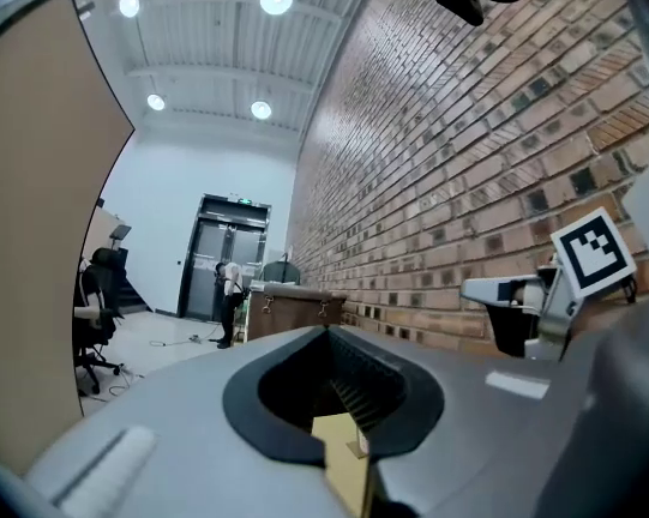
Depth of point (325, 136) from the viewer? Answer: 7.0 feet
Depth of point (415, 181) from the viewer? Answer: 2.0 feet
Depth of point (278, 252) from the viewer? Answer: 14.7 feet
Depth of point (373, 140) from the viewer? Answer: 3.1 feet
Depth of point (312, 160) from the viewer? Answer: 9.1 feet
Depth of point (233, 157) from the viewer? Answer: 14.4 feet
Point (415, 181) and point (325, 136): distance? Answer: 6.8 feet
Depth to point (167, 181), please. Answer: 12.0 feet
